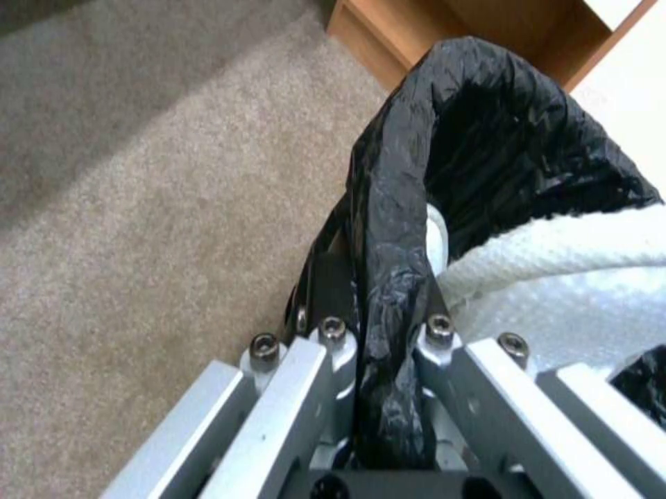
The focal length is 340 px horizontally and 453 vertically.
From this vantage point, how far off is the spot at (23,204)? 33.3 cm.
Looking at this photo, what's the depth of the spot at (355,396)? 9.2 cm.
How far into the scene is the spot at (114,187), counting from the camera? 37.5 cm.
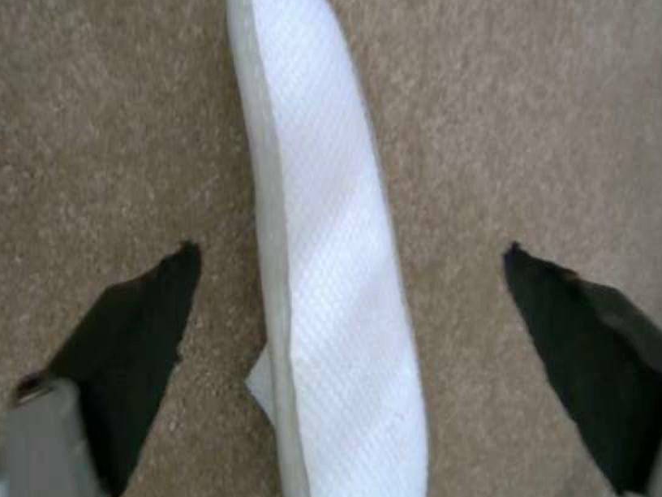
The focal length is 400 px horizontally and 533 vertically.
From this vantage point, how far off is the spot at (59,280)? 15.2 cm.
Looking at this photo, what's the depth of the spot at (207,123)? 17.8 cm.
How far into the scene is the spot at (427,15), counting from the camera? 23.1 cm.
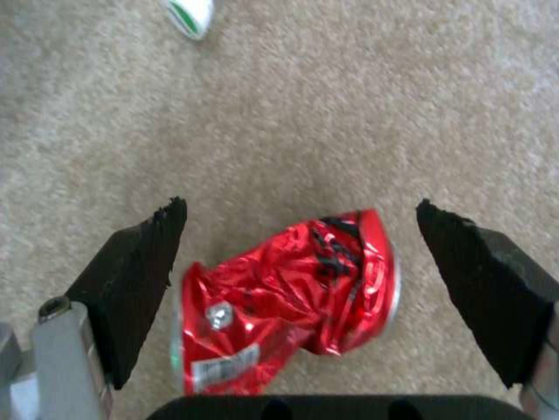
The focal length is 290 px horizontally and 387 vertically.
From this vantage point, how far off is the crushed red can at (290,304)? 14.0 cm.
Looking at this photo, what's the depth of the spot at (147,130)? 19.4 cm.
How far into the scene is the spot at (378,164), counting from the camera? 19.9 cm.
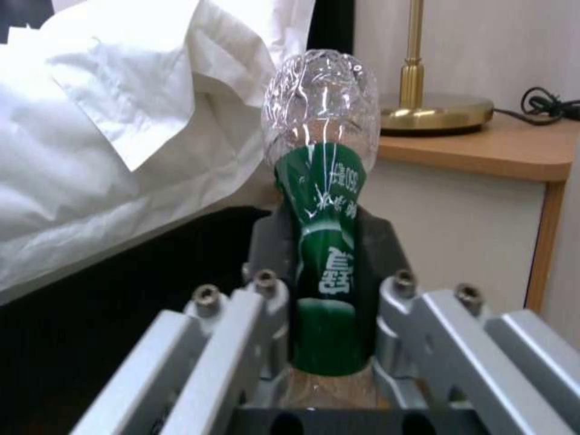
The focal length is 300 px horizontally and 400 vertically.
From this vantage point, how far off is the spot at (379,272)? 8.8 cm.
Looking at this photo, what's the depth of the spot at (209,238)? 54.7 cm.
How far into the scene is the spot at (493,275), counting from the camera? 29.8 cm.
